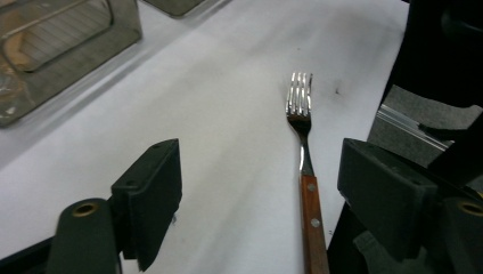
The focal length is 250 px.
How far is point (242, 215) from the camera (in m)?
0.18
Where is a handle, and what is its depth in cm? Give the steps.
Location: (312, 225)
Edges: (302, 226), (321, 223)
Size in pixels = √((321 - 302)² + (226 - 223)²) = 19 px
Actual size ≈ 1.4 cm
Distance = focal length · actual size / size in pixels = 250 · 1.4 / 19 = 18.4 cm
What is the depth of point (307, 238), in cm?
17.3
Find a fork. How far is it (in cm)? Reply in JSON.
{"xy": [297, 106], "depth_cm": 24.4}
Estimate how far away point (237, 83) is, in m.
0.25
